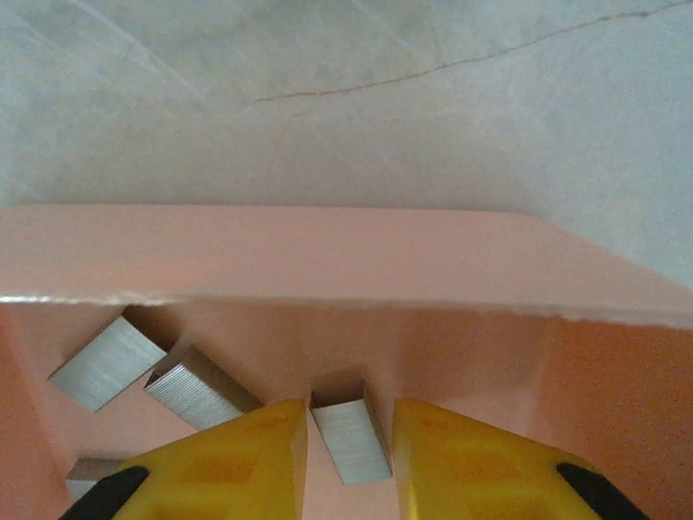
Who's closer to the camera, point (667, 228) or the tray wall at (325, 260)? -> tray wall at (325, 260)
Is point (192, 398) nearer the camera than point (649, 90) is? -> Nope
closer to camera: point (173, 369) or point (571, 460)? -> point (571, 460)
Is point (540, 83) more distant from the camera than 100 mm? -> Nope
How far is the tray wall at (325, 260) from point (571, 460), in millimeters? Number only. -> 50
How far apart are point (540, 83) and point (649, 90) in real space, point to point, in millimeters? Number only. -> 18
